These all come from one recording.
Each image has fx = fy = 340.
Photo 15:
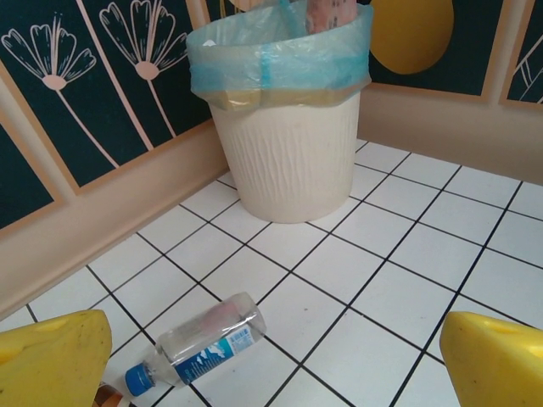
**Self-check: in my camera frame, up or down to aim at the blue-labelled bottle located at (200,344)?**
down

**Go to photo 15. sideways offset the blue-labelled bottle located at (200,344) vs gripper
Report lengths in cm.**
left: 8.0 centimeters

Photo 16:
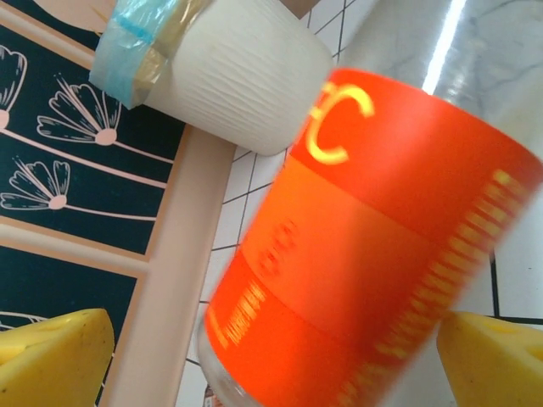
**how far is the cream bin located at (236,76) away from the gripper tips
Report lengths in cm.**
43.5 centimeters

